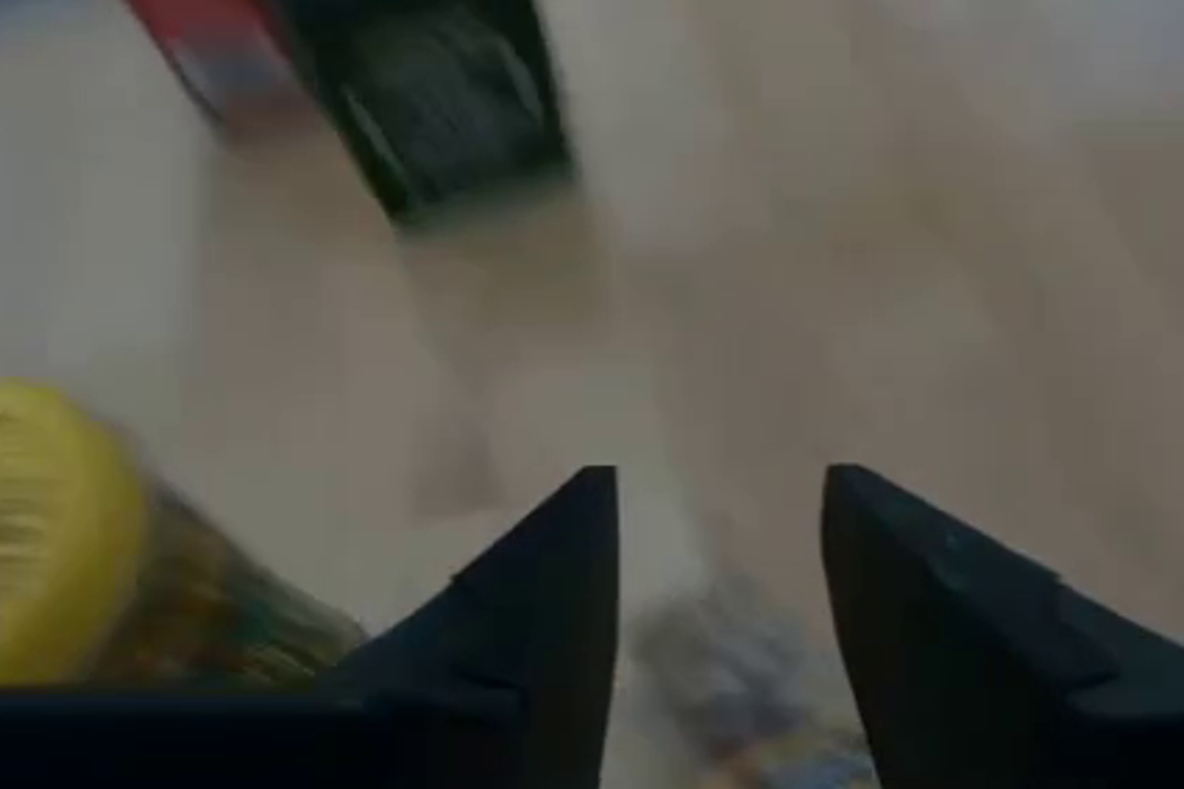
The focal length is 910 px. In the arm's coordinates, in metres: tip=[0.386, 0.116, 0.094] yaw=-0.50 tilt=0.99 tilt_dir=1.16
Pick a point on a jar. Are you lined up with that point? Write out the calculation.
Jar: at (711, 662)
Spot straight below the gripper: (753, 718)
Gap right in the image ≈ -0.009 m
Gap up in the image ≈ 0.012 m
Image right, in the arm's axes = (cos(yaw), sin(yaw)) = (cos(-0.50), sin(-0.50)) = (0.878, -0.479)
Image up, in the arm's axes = (-sin(yaw), cos(yaw)) = (0.479, 0.878)
Move = gap right · image right + gap up · image up = -0.009 · (0.878, -0.479) + 0.012 · (0.479, 0.878) = (-0.002, 0.015) m
Goal = tip + move = (0.386, 0.116) + (-0.002, 0.015) = (0.384, 0.131) m
Distance to move = √((-0.002)² + 0.015²) = 0.015 m
Lined up (within 0.02 m)? 0.015 < 0.02, so yes
